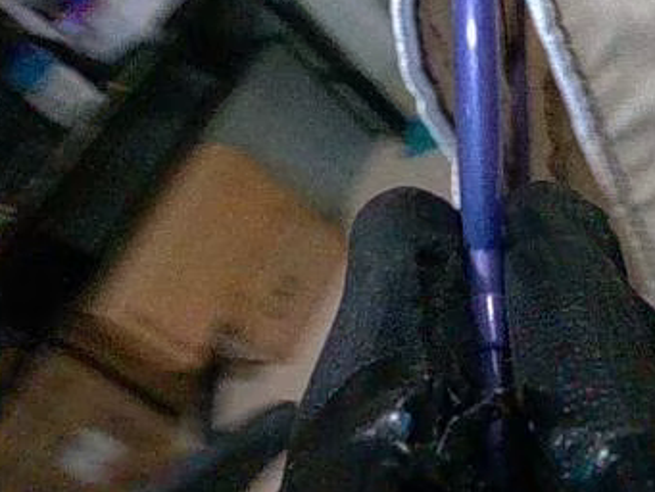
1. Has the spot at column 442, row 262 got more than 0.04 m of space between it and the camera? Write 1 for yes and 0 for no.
1
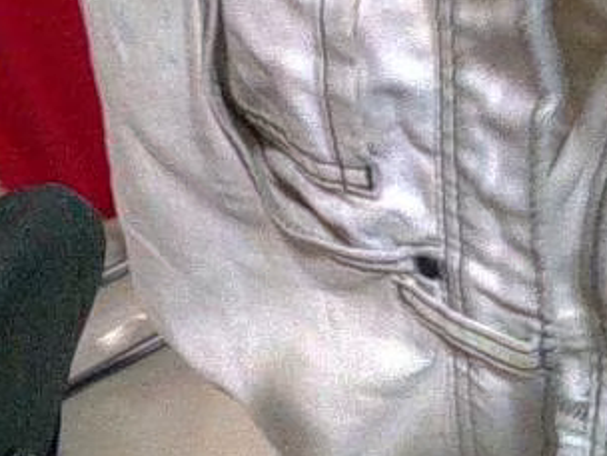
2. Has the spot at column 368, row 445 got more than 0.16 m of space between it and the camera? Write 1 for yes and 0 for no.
1
